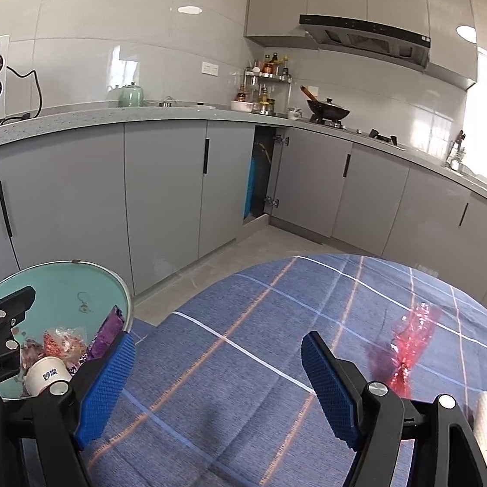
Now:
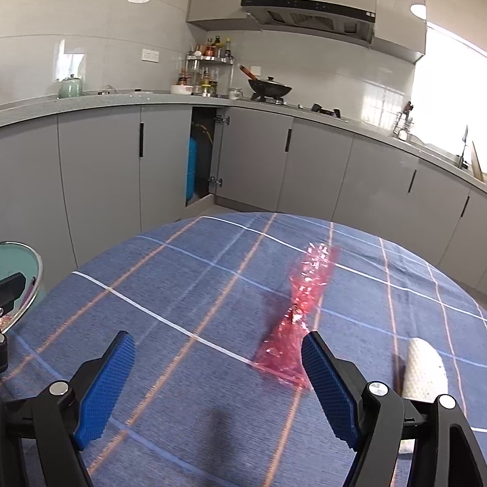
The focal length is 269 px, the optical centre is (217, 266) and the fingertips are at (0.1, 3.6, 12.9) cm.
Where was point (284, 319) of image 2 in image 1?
[394, 377]
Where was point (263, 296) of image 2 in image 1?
[365, 349]
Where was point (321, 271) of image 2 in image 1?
[424, 331]
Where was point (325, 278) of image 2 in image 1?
[426, 338]
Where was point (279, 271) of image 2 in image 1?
[375, 322]
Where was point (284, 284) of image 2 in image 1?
[380, 336]
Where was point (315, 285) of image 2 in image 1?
[419, 344]
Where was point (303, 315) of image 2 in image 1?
[408, 371]
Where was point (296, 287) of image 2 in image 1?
[403, 345]
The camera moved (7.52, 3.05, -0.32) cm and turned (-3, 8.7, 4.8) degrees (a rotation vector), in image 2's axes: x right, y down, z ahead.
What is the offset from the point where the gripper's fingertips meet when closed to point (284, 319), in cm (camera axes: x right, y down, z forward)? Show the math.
In image 1: (394, 377)
Lens distortion: too large to triangulate
Depth ≈ 20.3 cm
Right of the camera ≈ 5.3 cm
Down from the camera ≈ 4.2 cm
From the fingertips = (right, down, depth) − fingertips = (5.3, 4.2, 20.3) − (0.1, 3.6, 12.9) = (5.2, 0.6, 7.4) cm
Would closing now pinch that exact spot? no
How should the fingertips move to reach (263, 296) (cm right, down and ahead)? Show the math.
In image 1: (365, 349)
Lens distortion: too large to triangulate
Depth ≈ 26.2 cm
Right of the camera = (x − centre x) × depth ÷ focal length = (263 − 217) × 26.2 ÷ 269 = 4.5 cm
Down from the camera = (y − centre y) × depth ÷ focal length = (296 − 266) × 26.2 ÷ 269 = 2.9 cm
From the fingertips = (right, down, depth) − fingertips = (4.5, 2.9, 26.2) − (0.1, 3.6, 12.9) = (4.4, -0.7, 13.3) cm
Would closing now pinch that exact spot? no
